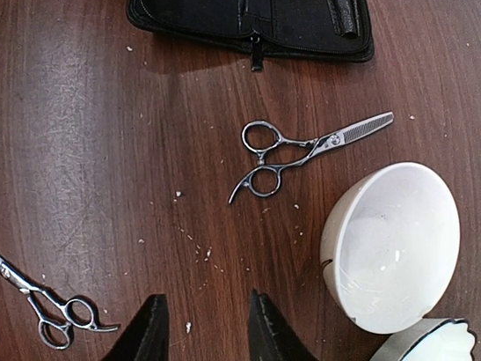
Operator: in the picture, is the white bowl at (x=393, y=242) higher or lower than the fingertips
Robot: Higher.
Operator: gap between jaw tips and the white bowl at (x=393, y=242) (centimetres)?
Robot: 19.3cm.
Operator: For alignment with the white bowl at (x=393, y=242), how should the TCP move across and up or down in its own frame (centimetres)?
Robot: 15.5cm right, then 6.7cm down.
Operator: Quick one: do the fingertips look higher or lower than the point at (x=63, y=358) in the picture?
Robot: Higher.
